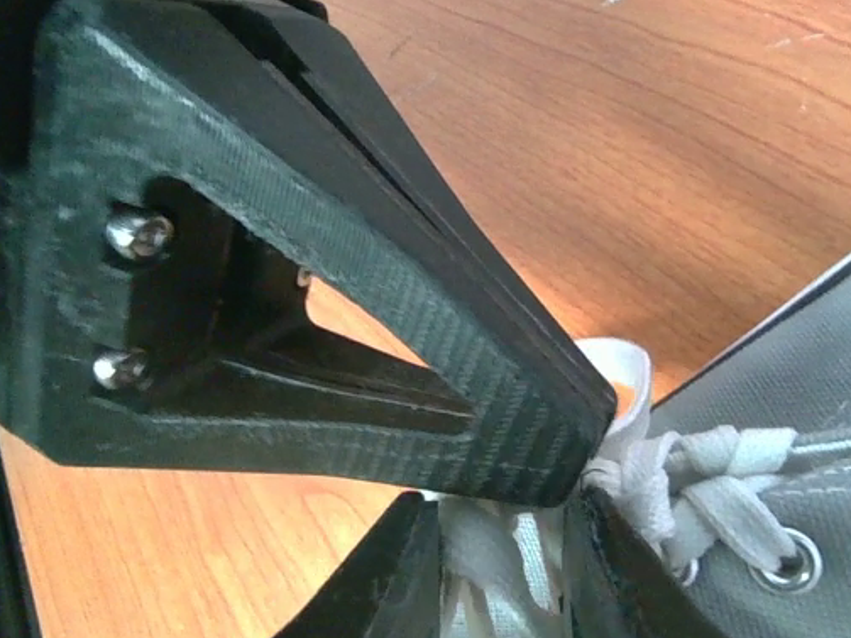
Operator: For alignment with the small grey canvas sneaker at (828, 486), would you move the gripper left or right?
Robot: right
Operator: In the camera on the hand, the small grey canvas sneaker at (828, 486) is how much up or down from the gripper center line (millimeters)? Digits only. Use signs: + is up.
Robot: 15
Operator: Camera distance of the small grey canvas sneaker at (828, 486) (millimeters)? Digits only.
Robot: 80
